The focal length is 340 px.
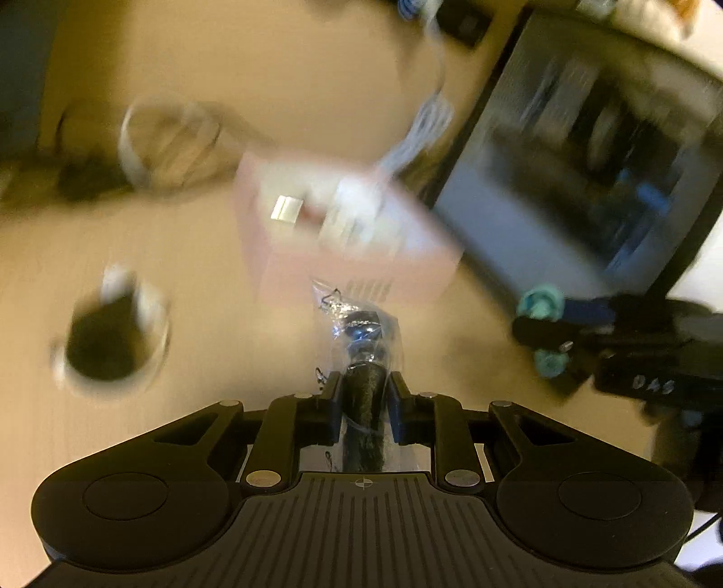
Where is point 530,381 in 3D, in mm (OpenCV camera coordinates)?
(195, 91, 346)

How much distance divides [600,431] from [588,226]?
0.842ft

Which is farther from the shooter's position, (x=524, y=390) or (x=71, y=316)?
(x=524, y=390)

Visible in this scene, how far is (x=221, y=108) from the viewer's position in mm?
352

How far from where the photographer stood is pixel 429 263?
31.7 cm

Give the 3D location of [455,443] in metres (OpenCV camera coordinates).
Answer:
(0.022, 0.032, 0.070)

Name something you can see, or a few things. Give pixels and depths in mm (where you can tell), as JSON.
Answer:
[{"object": "clear plastic bag", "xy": [362, 344]}, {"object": "pink box", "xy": [289, 267], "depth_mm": 252}]

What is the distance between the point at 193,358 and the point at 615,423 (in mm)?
514

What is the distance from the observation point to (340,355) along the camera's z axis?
0.489 feet

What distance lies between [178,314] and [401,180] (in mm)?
412

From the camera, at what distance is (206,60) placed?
29.7 cm

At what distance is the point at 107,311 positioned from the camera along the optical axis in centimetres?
19.8

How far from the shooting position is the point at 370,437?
126 millimetres

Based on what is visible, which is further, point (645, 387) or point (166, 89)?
point (166, 89)

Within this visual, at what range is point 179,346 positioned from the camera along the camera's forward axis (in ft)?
0.73

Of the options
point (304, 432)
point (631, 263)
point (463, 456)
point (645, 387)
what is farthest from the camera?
point (631, 263)

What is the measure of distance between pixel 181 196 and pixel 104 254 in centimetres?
13.6

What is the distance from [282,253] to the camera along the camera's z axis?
0.24 meters
